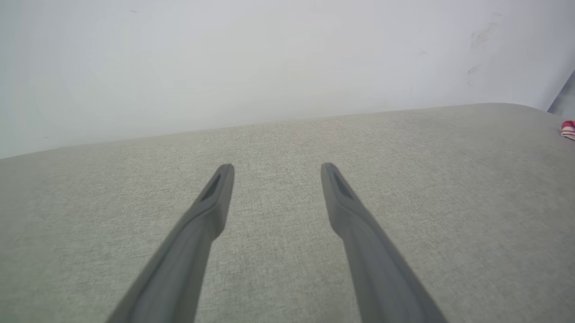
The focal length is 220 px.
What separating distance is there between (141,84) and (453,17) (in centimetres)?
76.0

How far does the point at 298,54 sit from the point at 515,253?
1.586ft

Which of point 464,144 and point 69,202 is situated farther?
point 464,144

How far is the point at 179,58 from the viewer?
0.453 metres

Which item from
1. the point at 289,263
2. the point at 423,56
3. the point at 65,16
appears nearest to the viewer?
the point at 289,263

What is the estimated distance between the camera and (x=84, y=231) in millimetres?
178

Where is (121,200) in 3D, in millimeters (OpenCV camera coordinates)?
(-161, 46, 208)

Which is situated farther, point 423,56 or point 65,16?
point 423,56

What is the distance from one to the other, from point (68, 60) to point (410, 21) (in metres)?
0.749

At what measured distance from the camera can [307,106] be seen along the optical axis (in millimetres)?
579

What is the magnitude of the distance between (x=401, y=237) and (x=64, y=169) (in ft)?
1.238

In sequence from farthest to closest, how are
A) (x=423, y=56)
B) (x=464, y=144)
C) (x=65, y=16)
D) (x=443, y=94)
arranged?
(x=443, y=94) → (x=423, y=56) → (x=65, y=16) → (x=464, y=144)

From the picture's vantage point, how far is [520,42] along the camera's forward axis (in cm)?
61.2

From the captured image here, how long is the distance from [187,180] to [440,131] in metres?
0.354

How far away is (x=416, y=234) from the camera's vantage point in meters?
0.173

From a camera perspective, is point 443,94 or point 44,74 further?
point 443,94

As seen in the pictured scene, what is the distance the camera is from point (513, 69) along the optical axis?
661 mm

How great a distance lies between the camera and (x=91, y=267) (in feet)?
0.498

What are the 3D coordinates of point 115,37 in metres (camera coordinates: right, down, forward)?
(-0.333, -0.226, 0.410)

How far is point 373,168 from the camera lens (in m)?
0.244

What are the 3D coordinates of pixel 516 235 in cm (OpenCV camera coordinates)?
(19.0, 6.8, 17.1)

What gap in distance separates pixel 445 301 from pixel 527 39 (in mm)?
900

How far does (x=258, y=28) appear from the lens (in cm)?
45.6
